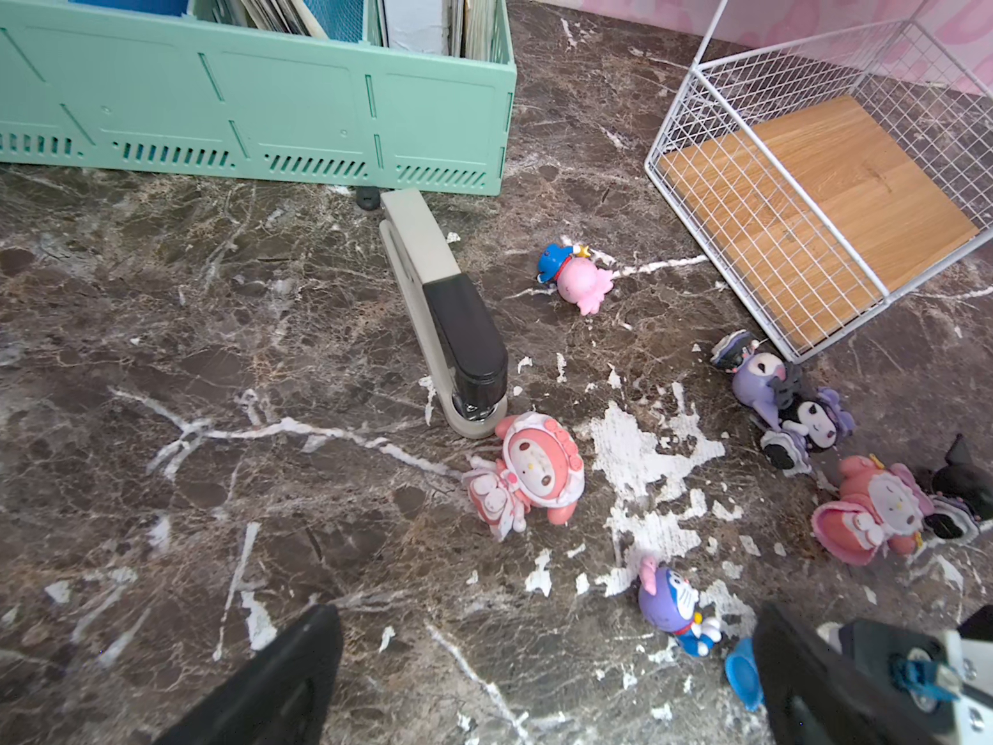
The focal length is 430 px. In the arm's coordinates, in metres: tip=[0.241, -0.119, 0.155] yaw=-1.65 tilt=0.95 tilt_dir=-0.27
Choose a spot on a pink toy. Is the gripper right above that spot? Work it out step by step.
Pink toy: at (881, 509)
Spot straight below the gripper: (473, 613)
Gap right in the image ~ 0.235 m
Gap up in the image ~ 0.052 m
Image right, in the arm's axes = (cos(yaw), sin(yaw)) = (cos(-1.65), sin(-1.65)) = (-0.079, -0.997)
Image up, in the arm's axes = (-sin(yaw), cos(yaw)) = (0.997, -0.079)
Move = gap right * image right + gap up * image up = 0.235 * (-0.079, -0.997) + 0.052 * (0.997, -0.079) = (0.033, -0.238) m
New position = tip + move = (0.241, -0.119) + (0.033, -0.238) = (0.274, -0.357) m
Distance to move = sqrt(0.033**2 + (-0.238)**2) = 0.240 m
Lined up (within 0.02 m)? 0.240 >= 0.02, so no
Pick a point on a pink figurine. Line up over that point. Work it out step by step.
Pink figurine: at (536, 475)
Spot straight below the gripper: (473, 613)
Gap right in the image ~ 0.022 m
Gap up in the image ~ 0.059 m
Image right, in the arm's axes = (cos(yaw), sin(yaw)) = (cos(-1.65), sin(-1.65)) = (-0.079, -0.997)
Image up, in the arm's axes = (-sin(yaw), cos(yaw)) = (0.997, -0.079)
Move = gap right * image right + gap up * image up = 0.022 * (-0.079, -0.997) + 0.059 * (0.997, -0.079) = (0.057, -0.027) m
New position = tip + move = (0.241, -0.119) + (0.057, -0.027) = (0.298, -0.146) m
Distance to move = sqrt(0.057**2 + (-0.027)**2) = 0.063 m
Lined up already (within 0.02 m)? 0.063 >= 0.02, so no
